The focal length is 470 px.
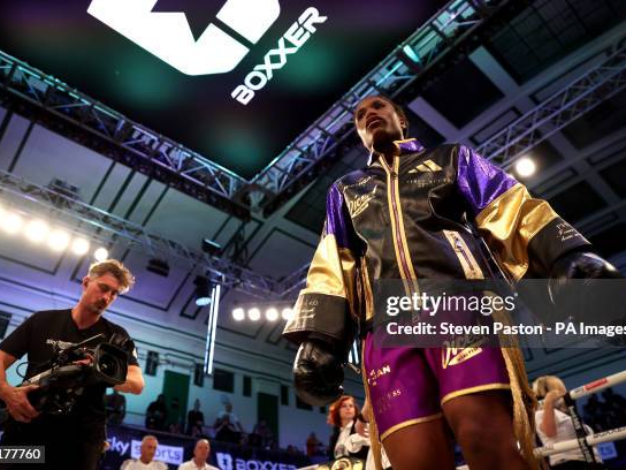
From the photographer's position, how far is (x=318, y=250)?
1.59 meters

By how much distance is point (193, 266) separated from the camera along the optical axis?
34.2 feet

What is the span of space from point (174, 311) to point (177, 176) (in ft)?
20.8

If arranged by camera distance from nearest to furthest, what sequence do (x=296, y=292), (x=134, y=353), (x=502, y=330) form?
(x=502, y=330), (x=134, y=353), (x=296, y=292)

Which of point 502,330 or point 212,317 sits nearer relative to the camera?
point 502,330

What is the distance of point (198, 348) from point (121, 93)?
9.48 meters

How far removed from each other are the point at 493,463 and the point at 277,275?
12.8 m

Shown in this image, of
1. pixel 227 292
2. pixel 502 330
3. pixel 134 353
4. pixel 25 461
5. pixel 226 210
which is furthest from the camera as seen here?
pixel 227 292

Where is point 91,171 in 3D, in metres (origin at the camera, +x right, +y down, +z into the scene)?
(-4.93, -1.42, 10.46)

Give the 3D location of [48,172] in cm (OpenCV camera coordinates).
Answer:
(-568, -135, 1011)

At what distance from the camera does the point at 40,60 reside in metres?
5.93

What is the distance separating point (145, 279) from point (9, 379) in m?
3.76

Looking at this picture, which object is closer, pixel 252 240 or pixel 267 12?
pixel 267 12

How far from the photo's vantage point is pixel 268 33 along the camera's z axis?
589 centimetres

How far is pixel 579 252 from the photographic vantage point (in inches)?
42.6

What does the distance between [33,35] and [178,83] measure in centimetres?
172

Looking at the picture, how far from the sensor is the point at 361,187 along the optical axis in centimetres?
171

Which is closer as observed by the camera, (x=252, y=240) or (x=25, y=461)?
(x=25, y=461)

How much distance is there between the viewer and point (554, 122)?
10666 mm

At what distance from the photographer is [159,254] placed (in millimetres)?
10560

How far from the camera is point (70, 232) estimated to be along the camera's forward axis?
925 centimetres

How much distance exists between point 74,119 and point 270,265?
701 centimetres

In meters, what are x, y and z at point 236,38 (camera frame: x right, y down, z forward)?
(-0.95, -2.44, 5.88)
